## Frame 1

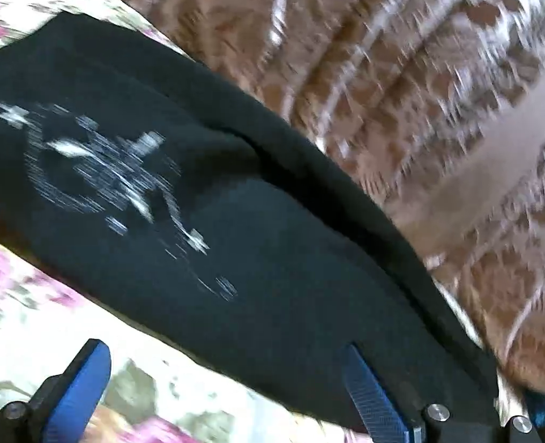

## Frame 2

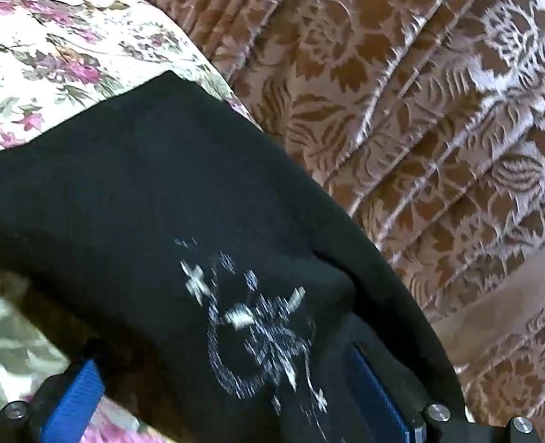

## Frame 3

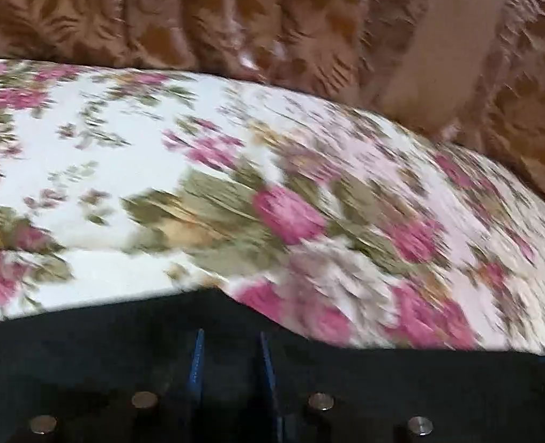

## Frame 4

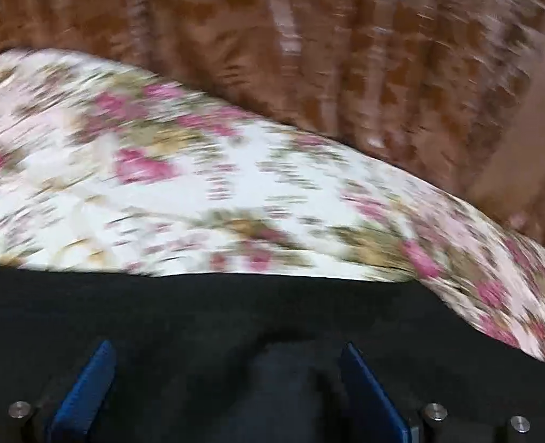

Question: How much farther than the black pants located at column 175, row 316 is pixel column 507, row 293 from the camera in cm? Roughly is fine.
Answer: About 19 cm.

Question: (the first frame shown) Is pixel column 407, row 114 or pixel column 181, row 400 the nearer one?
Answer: Pixel column 181, row 400.

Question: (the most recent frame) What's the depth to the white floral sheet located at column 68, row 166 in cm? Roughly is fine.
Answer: About 23 cm.

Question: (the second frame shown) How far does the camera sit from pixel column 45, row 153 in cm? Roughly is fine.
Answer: About 13 cm.

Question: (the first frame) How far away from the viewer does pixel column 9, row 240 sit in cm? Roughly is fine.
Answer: About 11 cm.

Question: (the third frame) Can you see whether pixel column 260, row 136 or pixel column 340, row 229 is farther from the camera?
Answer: Pixel column 260, row 136.

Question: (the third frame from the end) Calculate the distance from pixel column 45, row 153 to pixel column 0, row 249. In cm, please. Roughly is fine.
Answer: About 7 cm.

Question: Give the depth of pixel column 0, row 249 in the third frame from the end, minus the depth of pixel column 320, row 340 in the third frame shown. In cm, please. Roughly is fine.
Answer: -6 cm.

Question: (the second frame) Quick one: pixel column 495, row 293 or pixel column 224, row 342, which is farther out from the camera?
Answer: Pixel column 495, row 293.

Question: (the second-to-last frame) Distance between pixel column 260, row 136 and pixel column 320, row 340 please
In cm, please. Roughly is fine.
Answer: About 18 cm.

